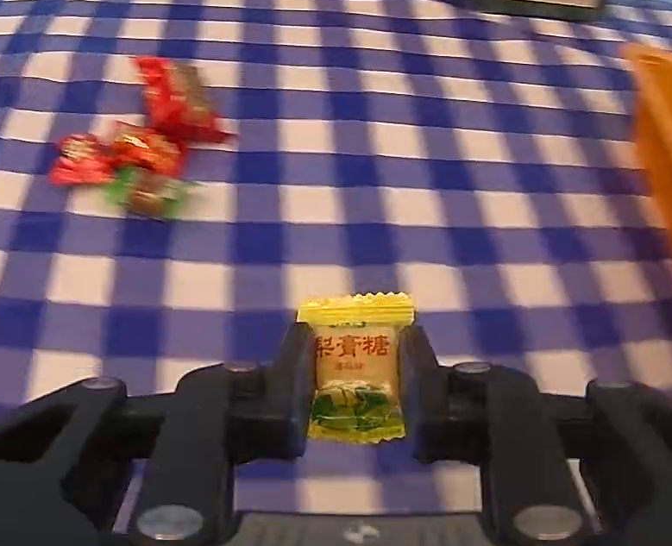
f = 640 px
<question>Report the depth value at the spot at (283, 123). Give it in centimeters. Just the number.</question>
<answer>37.6</answer>
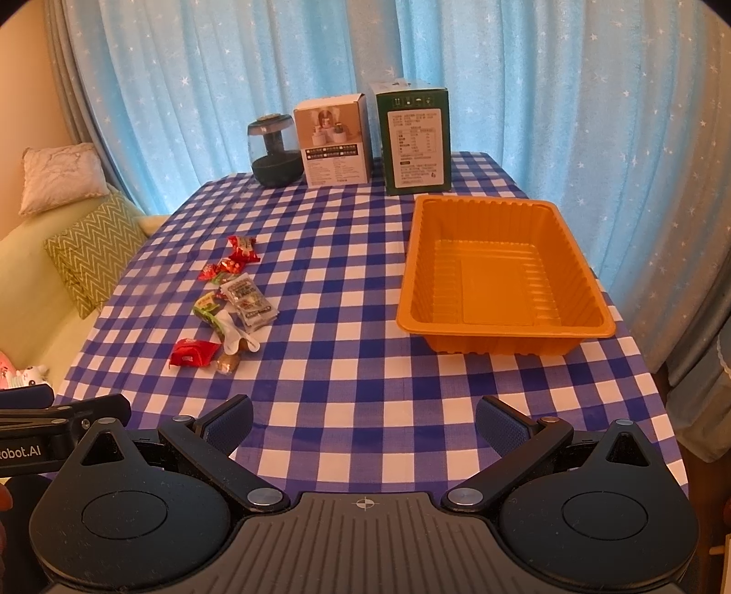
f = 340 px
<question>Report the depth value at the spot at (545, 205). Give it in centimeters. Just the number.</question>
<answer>43.8</answer>
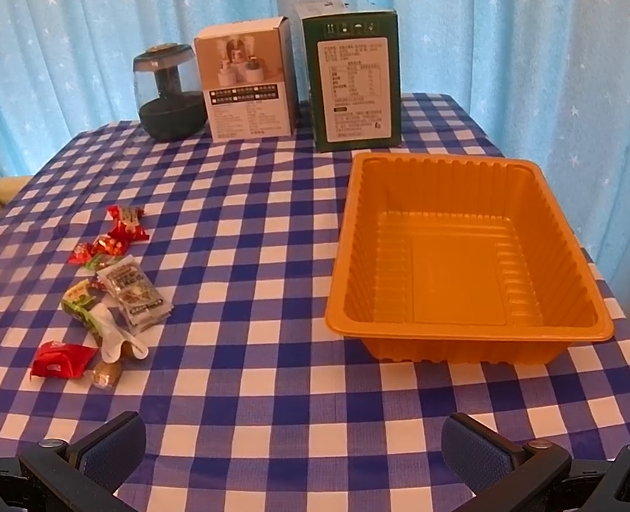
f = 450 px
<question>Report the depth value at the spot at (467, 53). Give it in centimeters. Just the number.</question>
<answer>81.5</answer>
